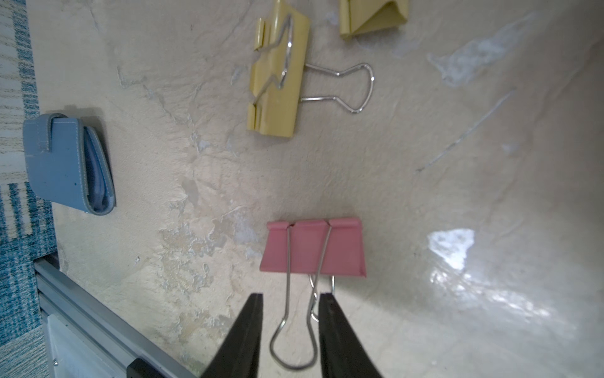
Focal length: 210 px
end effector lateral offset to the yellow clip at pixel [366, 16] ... 3 centimeters to the right
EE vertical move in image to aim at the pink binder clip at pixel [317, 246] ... up
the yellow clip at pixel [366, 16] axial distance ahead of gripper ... 4 centimeters
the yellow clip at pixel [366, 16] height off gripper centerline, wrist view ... 10 centimeters up
